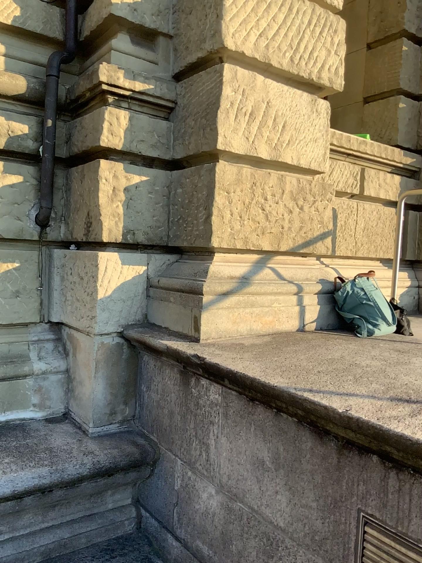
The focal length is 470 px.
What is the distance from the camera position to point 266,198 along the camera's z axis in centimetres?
262

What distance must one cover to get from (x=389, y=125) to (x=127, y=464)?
367 cm

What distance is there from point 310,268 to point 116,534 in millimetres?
1889

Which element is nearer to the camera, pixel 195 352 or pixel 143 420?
pixel 195 352

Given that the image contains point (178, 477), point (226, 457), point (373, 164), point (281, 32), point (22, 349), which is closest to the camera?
point (226, 457)

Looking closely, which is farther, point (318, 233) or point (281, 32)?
point (318, 233)

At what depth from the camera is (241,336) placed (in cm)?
236

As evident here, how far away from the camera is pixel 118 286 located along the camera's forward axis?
2.60m

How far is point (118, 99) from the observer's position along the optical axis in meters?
2.60

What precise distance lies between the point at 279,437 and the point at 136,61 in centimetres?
219

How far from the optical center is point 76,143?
9.09 ft

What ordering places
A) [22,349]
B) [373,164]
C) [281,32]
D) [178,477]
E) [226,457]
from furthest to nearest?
1. [373,164]
2. [22,349]
3. [281,32]
4. [178,477]
5. [226,457]

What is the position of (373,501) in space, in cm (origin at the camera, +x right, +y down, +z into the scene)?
(51, 70, 144)

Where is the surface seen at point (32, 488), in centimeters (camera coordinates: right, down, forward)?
(-82, 99, 216)

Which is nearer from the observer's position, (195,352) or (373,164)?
(195,352)

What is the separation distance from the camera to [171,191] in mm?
2691

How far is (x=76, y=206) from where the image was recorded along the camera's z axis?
8.89ft

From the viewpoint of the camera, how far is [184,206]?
2.65 meters

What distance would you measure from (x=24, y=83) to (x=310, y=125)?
1.74 metres

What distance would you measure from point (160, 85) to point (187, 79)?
165 millimetres

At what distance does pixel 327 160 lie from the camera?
3012 millimetres

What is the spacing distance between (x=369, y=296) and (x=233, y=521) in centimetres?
145

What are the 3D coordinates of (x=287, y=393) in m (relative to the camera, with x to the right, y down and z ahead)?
(0.26, 0.40, 1.58)
